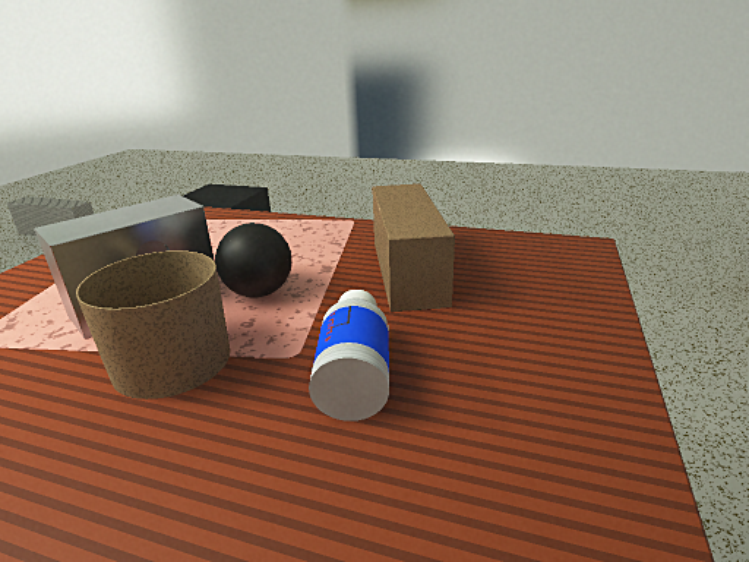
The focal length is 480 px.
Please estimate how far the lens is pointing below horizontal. 27 deg
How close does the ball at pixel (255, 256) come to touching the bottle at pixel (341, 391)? 2.9 inches
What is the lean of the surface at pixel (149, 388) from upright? 2 deg
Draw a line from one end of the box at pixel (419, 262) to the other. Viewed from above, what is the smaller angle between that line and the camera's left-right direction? 85 deg
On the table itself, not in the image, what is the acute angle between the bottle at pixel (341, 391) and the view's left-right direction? 89 deg
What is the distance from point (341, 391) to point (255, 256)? 6.4 inches
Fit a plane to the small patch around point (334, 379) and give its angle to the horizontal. 90 deg
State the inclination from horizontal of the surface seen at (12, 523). 0 deg
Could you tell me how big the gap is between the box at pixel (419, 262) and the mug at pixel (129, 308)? 5.1 inches
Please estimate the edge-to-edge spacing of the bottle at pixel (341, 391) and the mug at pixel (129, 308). 2.8 inches
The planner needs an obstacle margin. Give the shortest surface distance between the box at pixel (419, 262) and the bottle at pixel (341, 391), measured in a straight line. 1.2 inches
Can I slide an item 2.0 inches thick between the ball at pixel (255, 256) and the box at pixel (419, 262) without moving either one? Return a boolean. True
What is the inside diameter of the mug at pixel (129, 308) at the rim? 3.3 inches
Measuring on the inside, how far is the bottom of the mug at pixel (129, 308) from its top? 2.7 inches
